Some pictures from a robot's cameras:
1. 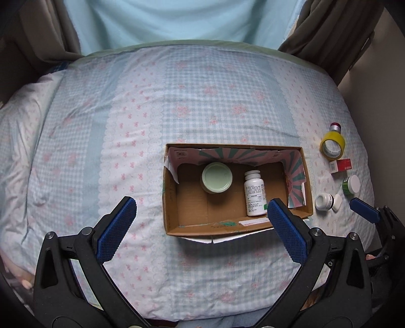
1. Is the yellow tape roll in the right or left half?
right
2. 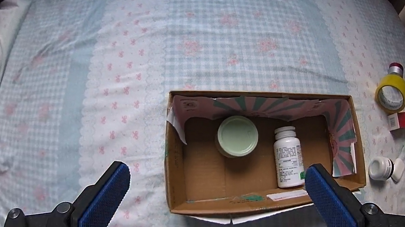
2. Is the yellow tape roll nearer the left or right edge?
right
